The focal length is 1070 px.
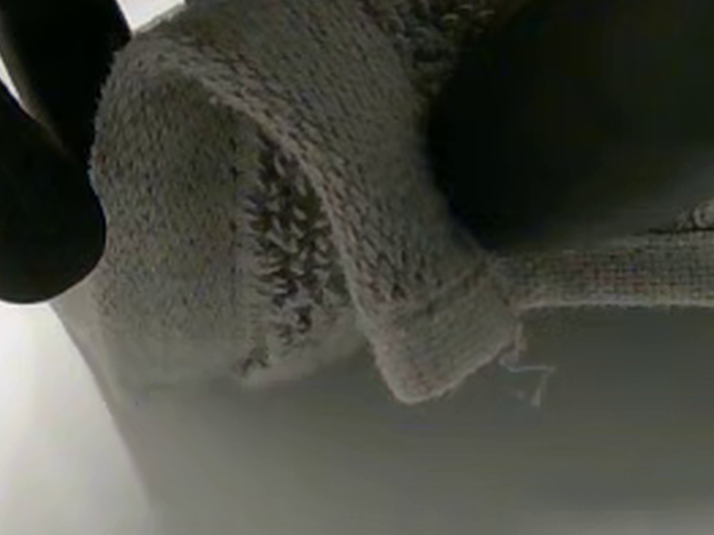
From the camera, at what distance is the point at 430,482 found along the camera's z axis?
0.194m

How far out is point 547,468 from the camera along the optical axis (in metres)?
0.188

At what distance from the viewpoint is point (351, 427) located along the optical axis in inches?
8.37

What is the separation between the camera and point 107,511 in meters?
0.219

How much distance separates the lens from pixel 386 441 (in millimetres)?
206

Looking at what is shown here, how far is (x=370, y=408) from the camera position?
0.706 feet

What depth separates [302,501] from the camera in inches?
7.92

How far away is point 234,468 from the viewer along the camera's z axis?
0.215 metres
